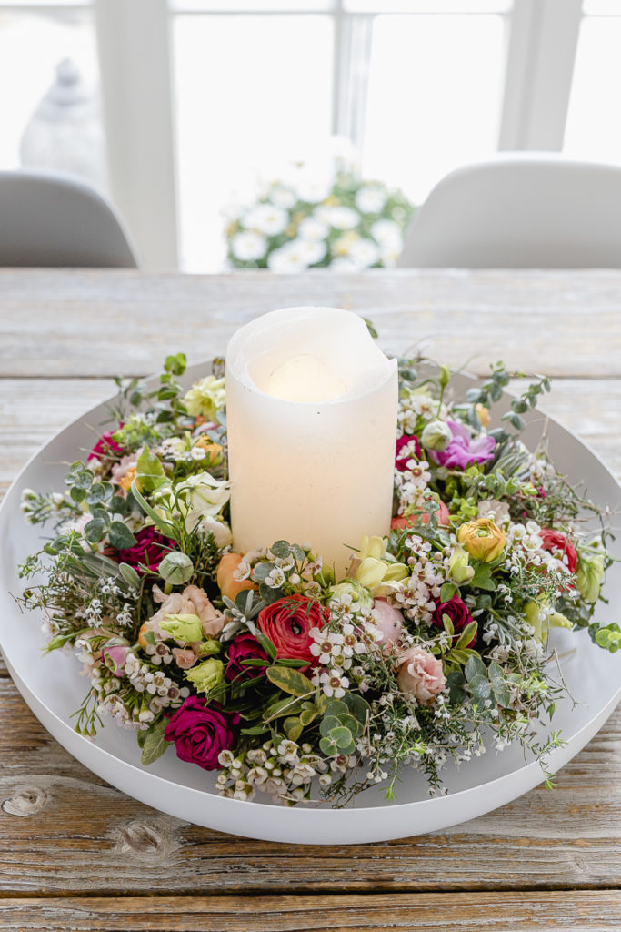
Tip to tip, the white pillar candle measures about 137 millimetres.
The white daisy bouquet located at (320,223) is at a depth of 2237 millimetres.
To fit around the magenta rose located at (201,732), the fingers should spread 34 millimetres.
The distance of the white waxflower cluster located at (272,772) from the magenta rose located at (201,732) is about 42 millimetres.
